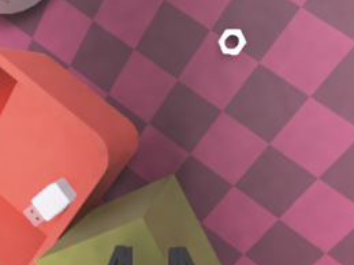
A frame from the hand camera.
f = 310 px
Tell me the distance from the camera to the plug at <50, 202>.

The depth is 160mm.

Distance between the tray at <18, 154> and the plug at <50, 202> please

Roughly 37mm in a straight line.

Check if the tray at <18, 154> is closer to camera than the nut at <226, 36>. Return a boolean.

False

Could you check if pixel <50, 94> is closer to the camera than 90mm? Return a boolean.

False

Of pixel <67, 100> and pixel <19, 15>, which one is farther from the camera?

That's pixel <19, 15>.

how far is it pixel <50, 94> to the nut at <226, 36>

About 79mm apart.

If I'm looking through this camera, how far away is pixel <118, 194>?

167mm from the camera.

